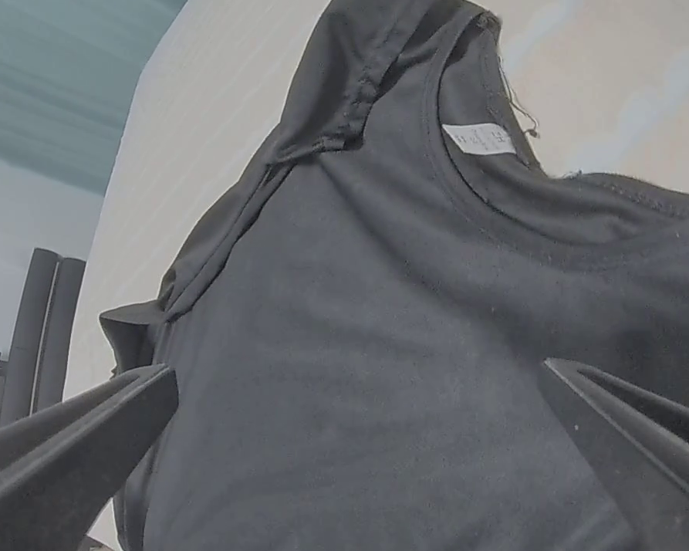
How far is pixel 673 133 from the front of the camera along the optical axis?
119mm

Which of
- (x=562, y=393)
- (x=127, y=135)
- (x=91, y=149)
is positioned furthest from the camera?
(x=91, y=149)

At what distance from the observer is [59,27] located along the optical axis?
127.6cm

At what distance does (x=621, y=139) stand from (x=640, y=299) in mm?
65

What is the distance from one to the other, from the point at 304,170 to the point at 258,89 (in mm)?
171

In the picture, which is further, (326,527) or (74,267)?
(74,267)

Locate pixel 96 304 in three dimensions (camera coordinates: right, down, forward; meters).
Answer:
(-0.494, 0.078, 0.740)

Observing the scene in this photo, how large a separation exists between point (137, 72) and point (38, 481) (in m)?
2.02

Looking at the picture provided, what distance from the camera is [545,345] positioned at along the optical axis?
5.70 inches

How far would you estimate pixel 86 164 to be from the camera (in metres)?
2.08

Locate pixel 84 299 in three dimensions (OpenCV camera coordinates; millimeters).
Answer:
(-602, 80, 851)

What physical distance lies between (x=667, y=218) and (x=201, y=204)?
1.376 feet

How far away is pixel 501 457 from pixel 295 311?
0.15 metres

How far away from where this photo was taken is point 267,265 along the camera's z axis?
30.0cm

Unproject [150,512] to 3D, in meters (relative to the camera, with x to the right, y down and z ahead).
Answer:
(-0.184, 0.239, 0.357)

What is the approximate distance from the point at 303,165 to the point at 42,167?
2555mm

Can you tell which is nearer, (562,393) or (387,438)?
(562,393)

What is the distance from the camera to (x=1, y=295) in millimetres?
1963

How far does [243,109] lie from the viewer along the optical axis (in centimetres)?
40.9

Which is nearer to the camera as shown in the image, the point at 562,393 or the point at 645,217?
the point at 562,393

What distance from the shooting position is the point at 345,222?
0.806 feet

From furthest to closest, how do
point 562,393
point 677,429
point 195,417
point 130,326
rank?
point 130,326
point 195,417
point 562,393
point 677,429

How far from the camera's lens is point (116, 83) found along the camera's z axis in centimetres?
161.2
